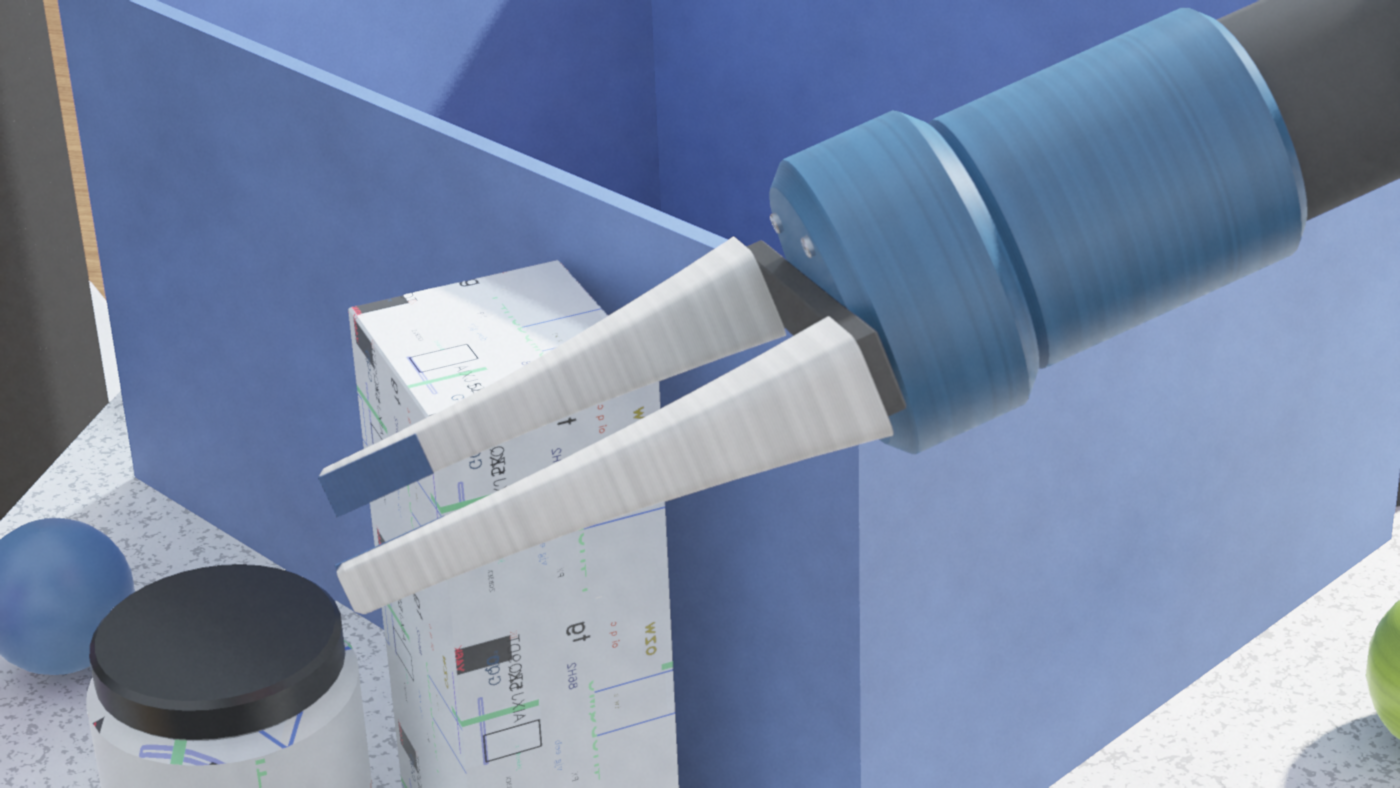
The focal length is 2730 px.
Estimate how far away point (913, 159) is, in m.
0.608
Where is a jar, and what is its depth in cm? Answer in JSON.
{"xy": [227, 685], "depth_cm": 82.2}
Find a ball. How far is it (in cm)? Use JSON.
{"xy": [57, 592], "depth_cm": 96.0}
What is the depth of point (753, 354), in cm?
79.2
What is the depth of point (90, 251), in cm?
335.4
